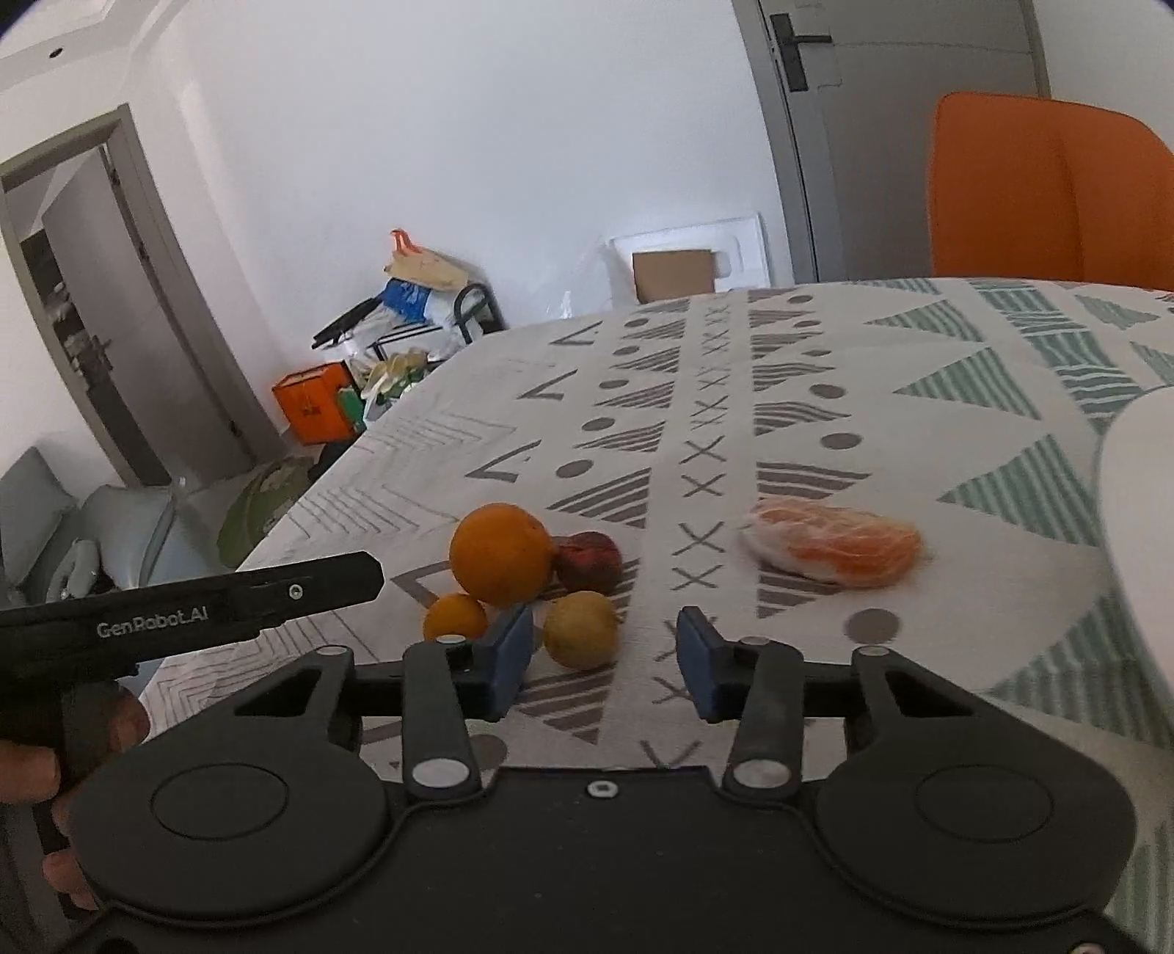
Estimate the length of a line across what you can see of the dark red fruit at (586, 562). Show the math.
Physical span ≈ 2.6 cm
Edges: (553, 561), (623, 564)
Span in pixels = √((623 - 553)² + (564 - 561)²) = 70 px
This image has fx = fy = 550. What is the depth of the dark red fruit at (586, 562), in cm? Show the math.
Distance = focal length · physical span / span in pixels = 550 · 2.6 / 70 = 20.4 cm
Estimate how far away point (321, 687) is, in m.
0.073
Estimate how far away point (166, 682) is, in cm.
22.6
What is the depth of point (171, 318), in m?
1.938
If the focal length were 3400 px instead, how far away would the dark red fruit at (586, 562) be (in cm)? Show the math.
Distance = focal length · physical span / span in pixels = 3400 · 2.6 / 70 = 126.3 cm
